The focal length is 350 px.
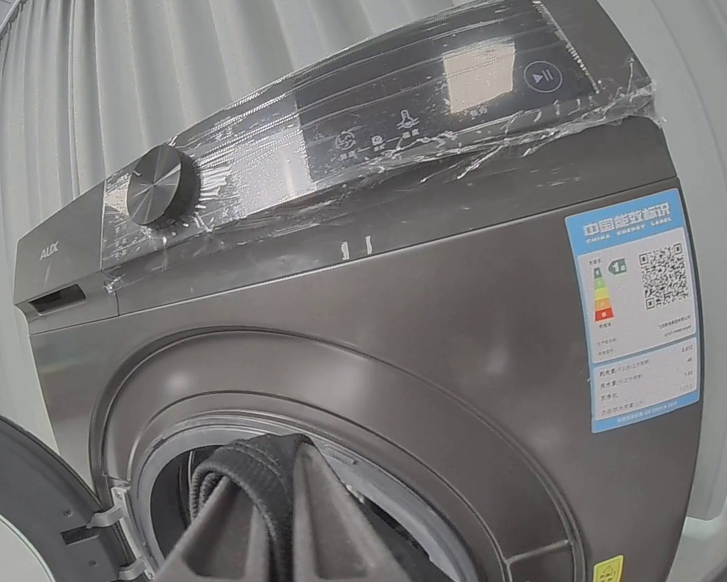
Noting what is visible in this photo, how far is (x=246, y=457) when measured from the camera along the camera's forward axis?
0.256 ft

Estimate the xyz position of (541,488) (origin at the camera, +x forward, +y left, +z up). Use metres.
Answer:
(0.180, -0.104, -0.110)

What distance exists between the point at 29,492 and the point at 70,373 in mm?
130

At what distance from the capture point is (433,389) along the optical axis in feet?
0.62

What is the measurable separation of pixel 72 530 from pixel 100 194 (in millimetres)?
341

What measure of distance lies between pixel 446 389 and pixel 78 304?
0.31 meters

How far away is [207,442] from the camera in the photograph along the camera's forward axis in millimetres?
236

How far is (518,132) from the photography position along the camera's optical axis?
15.0 centimetres

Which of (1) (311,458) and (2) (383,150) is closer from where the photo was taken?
(1) (311,458)

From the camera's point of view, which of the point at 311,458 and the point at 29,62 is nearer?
the point at 311,458

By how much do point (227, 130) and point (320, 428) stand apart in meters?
0.20

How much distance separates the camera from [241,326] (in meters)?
0.21

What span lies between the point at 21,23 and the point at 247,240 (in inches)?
109.96

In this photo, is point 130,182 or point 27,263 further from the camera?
point 27,263

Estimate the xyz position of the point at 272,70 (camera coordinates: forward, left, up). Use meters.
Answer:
(0.730, 0.198, 0.534)

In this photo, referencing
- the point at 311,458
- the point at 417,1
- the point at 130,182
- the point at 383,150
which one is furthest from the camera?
the point at 417,1

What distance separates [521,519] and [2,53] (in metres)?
3.25

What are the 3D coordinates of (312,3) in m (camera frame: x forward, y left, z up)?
(0.669, 0.085, 0.682)

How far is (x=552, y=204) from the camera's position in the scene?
0.16 meters

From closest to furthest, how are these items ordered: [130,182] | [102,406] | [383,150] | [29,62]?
[383,150], [130,182], [102,406], [29,62]

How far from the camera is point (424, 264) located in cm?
17.8

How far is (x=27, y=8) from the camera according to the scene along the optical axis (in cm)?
110.2

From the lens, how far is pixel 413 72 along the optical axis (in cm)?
16.6
